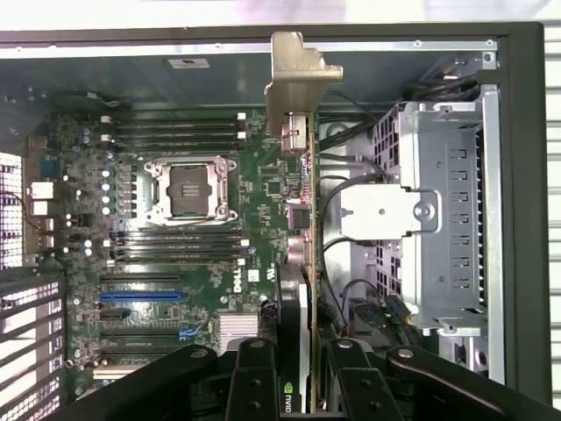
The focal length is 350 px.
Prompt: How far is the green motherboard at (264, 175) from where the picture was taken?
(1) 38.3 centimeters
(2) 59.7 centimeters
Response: (1)

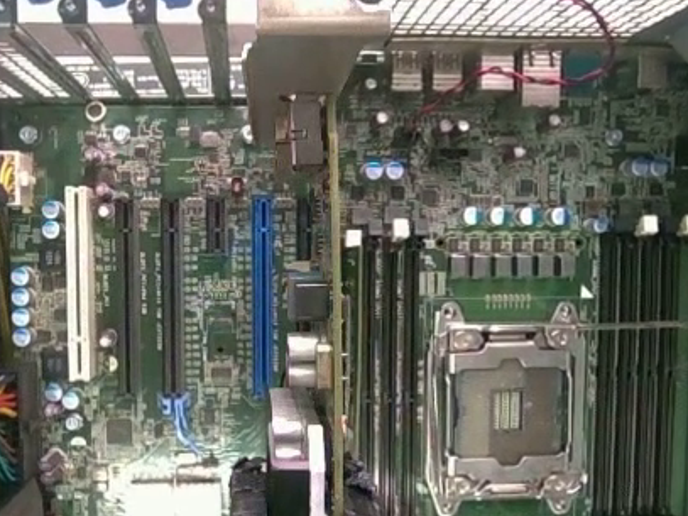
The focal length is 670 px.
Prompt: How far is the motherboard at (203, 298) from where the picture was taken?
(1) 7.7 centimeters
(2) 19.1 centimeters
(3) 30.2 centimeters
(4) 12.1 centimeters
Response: (3)

